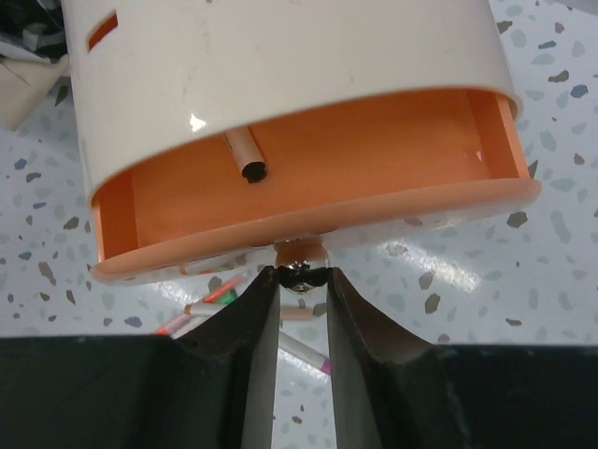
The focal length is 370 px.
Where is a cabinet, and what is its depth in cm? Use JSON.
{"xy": [280, 85], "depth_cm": 11.5}
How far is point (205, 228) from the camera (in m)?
0.18
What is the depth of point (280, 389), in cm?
36.2
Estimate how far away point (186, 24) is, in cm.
12.4
